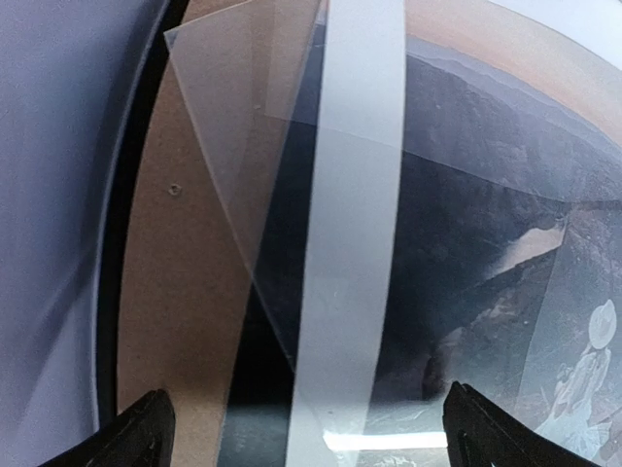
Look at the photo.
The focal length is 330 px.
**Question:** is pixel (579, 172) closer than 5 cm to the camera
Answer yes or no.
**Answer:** no

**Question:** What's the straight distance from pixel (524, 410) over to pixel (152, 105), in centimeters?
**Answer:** 17.3

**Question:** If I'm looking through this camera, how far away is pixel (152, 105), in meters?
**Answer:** 0.089

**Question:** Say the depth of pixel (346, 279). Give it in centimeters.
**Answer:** 9.4

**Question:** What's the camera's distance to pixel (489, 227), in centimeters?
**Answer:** 9.5

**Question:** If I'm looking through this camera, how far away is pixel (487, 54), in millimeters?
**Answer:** 93

